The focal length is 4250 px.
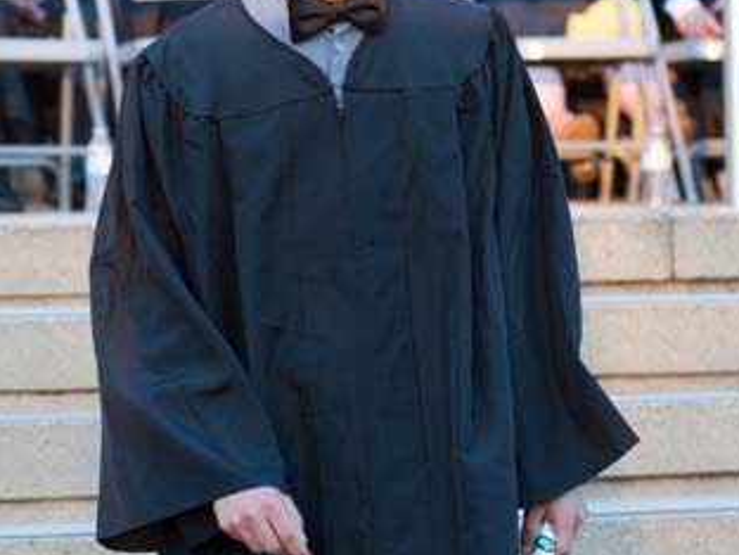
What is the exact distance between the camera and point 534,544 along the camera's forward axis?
526cm

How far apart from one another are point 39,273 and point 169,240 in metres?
3.72

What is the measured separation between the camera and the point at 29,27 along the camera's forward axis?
1301 centimetres

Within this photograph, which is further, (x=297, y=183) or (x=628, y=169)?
(x=628, y=169)

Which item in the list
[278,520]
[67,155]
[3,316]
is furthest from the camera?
[67,155]

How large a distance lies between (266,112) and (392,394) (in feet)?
1.24

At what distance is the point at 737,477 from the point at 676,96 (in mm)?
5216

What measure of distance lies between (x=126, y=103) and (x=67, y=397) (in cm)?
336

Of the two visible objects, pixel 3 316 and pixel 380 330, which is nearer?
pixel 380 330

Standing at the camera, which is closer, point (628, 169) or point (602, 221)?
point (602, 221)

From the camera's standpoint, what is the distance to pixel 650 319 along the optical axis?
346 inches

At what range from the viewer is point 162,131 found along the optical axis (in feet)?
17.1

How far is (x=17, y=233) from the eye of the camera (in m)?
8.88

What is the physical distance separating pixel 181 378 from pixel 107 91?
8414 mm

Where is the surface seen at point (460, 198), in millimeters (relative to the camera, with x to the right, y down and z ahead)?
(110, -96, 5141)

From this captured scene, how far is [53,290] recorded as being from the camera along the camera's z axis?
8.92 meters

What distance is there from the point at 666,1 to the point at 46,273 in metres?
4.39

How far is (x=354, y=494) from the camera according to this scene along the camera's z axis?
5.06m

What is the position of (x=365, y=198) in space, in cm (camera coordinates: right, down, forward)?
(0, -10, 511)

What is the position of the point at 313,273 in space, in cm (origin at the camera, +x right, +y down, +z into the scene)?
(-7, 0, 511)

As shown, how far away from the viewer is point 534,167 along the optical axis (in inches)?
211

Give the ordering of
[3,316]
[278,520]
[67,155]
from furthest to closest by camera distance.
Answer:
[67,155]
[3,316]
[278,520]

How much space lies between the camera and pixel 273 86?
16.9ft
